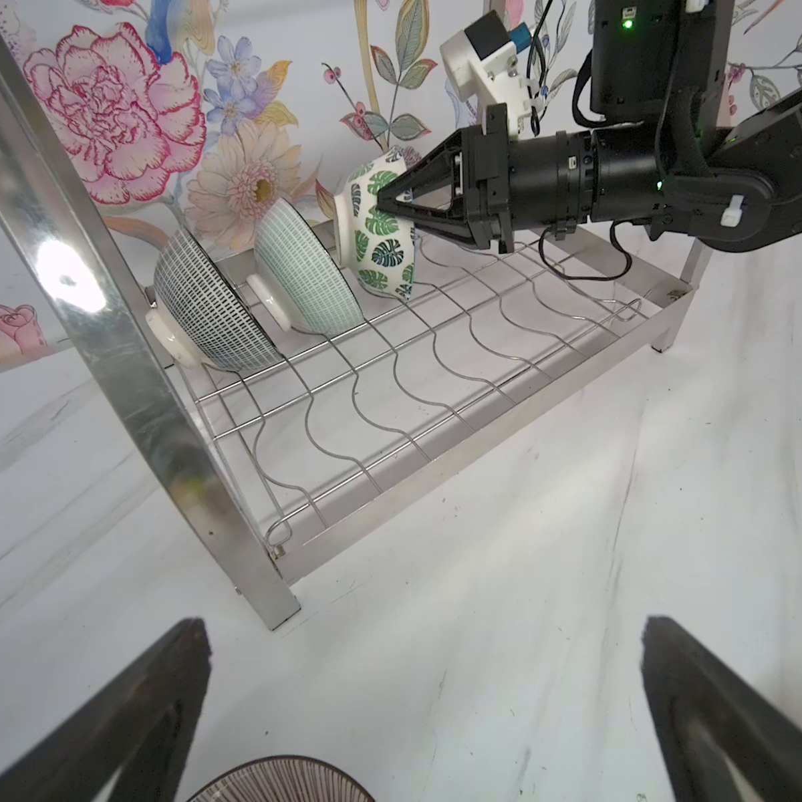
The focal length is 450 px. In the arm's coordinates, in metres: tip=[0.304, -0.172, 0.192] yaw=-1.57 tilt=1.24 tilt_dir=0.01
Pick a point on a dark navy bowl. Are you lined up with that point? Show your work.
Dark navy bowl: at (207, 313)
Spot straight below the gripper: (437, 772)
Gap right in the image ≈ -0.145 m
Gap up in the image ≈ 0.215 m
Image right, in the arm's axes = (cos(yaw), sin(yaw)) = (cos(-1.57), sin(-1.57)) = (0.001, -1.000)
Image up, in the arm's axes = (-sin(yaw), cos(yaw)) = (1.000, 0.001)
Move = gap right × image right + gap up × image up = -0.145 × (0.001, -1.000) + 0.215 × (1.000, 0.001) = (0.215, 0.145) m
Target = tip + move = (0.304, -0.172) + (0.215, 0.145) = (0.519, -0.027) m
Distance to move = √(0.215² + 0.145²) = 0.259 m
Lined up (within 0.02 m)? 0.259 ≥ 0.02, so no
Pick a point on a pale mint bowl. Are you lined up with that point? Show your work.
Pale mint bowl: at (307, 271)
Spot straight below the gripper: (437, 772)
Gap right in the image ≈ -0.085 m
Gap up in the image ≈ 0.258 m
Image right, in the arm's axes = (cos(yaw), sin(yaw)) = (cos(-1.57), sin(-1.57)) = (0.001, -1.000)
Image up, in the arm's axes = (-sin(yaw), cos(yaw)) = (1.000, 0.001)
Move = gap right × image right + gap up × image up = -0.085 × (0.001, -1.000) + 0.258 × (1.000, 0.001) = (0.258, 0.085) m
Target = tip + move = (0.304, -0.172) + (0.258, 0.085) = (0.562, -0.087) m
Distance to move = √(0.258² + 0.085²) = 0.272 m
Lined up (within 0.02 m)? 0.272 ≥ 0.02, so no
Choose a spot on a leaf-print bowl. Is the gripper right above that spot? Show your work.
Leaf-print bowl: at (381, 239)
Spot straight below the gripper: (437, 772)
Gap right in the image ≈ -0.034 m
Gap up in the image ≈ 0.299 m
Image right, in the arm's axes = (cos(yaw), sin(yaw)) = (cos(-1.57), sin(-1.57)) = (0.001, -1.000)
Image up, in the arm's axes = (-sin(yaw), cos(yaw)) = (1.000, 0.001)
Move = gap right × image right + gap up × image up = -0.034 × (0.001, -1.000) + 0.299 × (1.000, 0.001) = (0.299, 0.034) m
Target = tip + move = (0.304, -0.172) + (0.299, 0.034) = (0.603, -0.138) m
Distance to move = √(0.299² + 0.034²) = 0.301 m
Lined up (within 0.02 m)? 0.301 ≥ 0.02, so no
